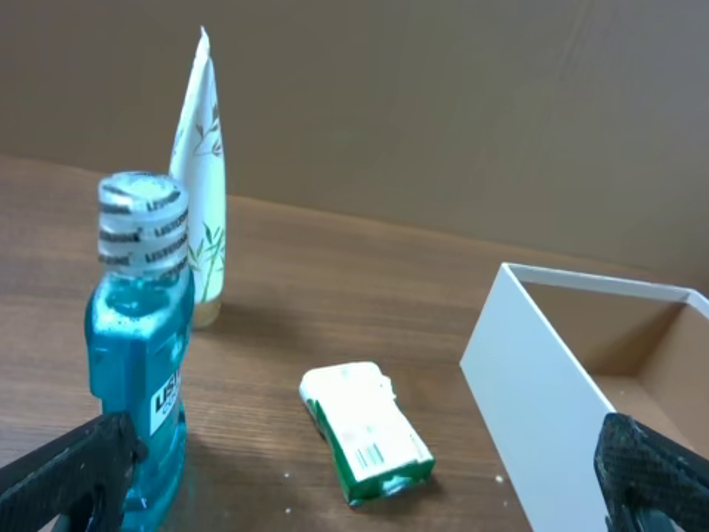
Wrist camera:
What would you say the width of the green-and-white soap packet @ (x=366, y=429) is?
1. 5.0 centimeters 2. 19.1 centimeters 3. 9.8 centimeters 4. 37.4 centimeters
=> 1
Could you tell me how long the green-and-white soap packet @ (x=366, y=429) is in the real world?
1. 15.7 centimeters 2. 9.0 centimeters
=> 2
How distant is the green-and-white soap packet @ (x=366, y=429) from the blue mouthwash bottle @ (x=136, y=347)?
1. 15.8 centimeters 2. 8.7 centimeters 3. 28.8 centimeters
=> 1
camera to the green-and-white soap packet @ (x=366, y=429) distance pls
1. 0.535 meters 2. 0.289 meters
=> 2
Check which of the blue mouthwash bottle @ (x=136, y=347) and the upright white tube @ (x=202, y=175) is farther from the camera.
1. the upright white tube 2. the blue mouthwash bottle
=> 1
